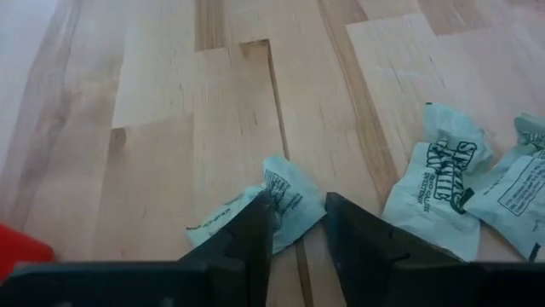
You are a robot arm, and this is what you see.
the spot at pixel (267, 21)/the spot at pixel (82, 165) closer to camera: The spot at pixel (82, 165)
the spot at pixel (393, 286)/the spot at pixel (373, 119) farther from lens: The spot at pixel (373, 119)
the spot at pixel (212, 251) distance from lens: 0.062 meters
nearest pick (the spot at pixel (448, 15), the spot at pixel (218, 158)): The spot at pixel (218, 158)
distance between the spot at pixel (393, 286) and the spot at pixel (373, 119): 0.085 meters
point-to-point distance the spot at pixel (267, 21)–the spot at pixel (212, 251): 0.142 meters
